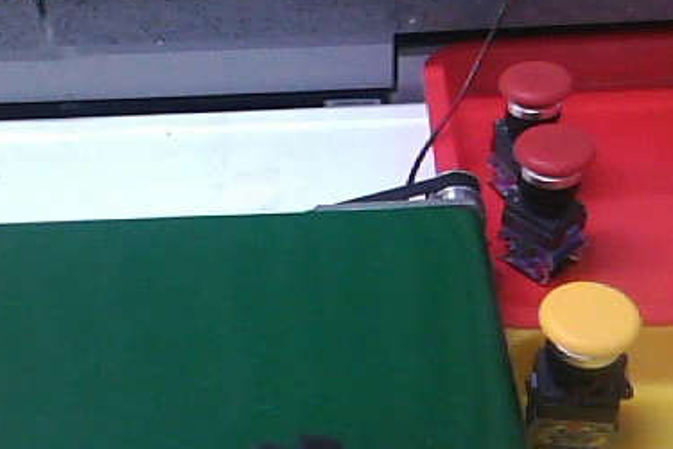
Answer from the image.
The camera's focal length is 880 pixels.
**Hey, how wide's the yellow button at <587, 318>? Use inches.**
~1.4 inches

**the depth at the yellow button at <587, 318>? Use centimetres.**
~34.0 centimetres

